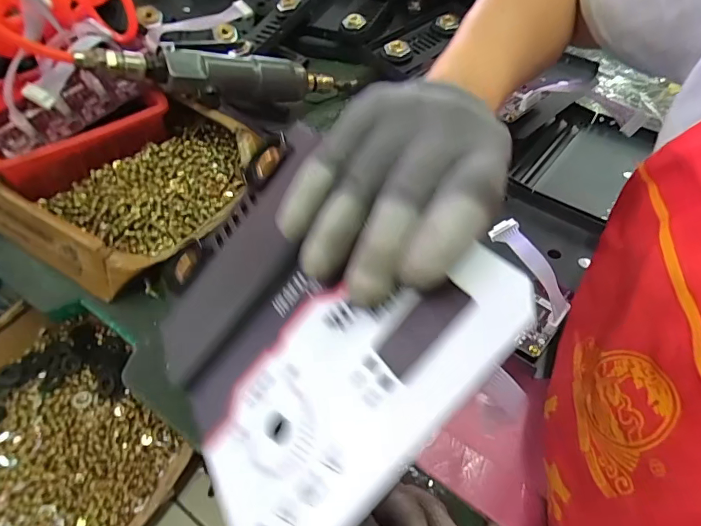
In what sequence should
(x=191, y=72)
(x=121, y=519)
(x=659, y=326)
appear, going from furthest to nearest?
1. (x=191, y=72)
2. (x=121, y=519)
3. (x=659, y=326)

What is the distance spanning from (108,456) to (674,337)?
0.398 metres

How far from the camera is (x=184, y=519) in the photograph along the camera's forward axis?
34.0 cm

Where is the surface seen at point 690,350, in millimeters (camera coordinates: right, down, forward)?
(150, 38, 194)

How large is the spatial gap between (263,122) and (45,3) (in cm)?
20.5

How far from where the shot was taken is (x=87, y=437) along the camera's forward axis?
0.366m

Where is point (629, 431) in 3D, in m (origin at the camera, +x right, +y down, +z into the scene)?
(0.131, 0.079, 0.208)

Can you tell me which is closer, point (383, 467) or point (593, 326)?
point (383, 467)

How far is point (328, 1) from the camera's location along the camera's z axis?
57.8cm

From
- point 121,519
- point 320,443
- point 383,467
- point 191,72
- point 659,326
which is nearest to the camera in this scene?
point 383,467

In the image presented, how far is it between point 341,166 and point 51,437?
1.110ft

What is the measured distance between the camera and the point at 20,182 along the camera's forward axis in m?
0.354

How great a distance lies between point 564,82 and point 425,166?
37.5 centimetres

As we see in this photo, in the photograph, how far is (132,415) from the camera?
0.369 meters

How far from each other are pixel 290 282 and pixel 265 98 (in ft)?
1.014

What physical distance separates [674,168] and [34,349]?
1.683 ft

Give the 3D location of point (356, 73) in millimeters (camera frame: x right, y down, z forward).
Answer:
(7, -240, 561)

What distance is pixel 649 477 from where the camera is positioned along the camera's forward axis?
0.643ft

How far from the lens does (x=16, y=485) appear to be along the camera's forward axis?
1.086ft

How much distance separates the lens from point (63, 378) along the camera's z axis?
39.1 centimetres

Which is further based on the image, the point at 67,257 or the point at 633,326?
the point at 67,257

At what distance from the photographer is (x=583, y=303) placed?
0.874 ft

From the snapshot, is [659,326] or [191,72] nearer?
[659,326]
